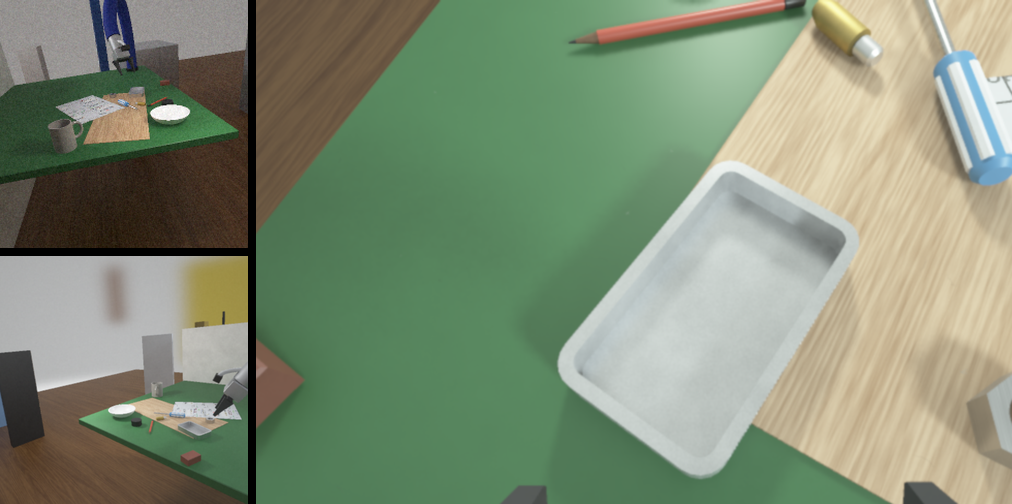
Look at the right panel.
> How much farther forward along the gripper's axis is the pen than the fingertips? Give it in cm.
21
> How much farther forward along the gripper's axis is the plug than the fingertips? Give it in cm.
20
> How much farther forward along the gripper's axis is the screwdriver than the fingertips? Give it in cm.
16
> How much farther forward along the gripper's axis is the tray than the fingertips? Give it in cm.
11
> As seen by the hand camera, should the hand move up or down to line up on the plug?
up
> does the tool need to go right to center on the pen
No
> wrist camera vertical offset from the gripper axis to the pen
Give it in cm. Count up as positive.
14
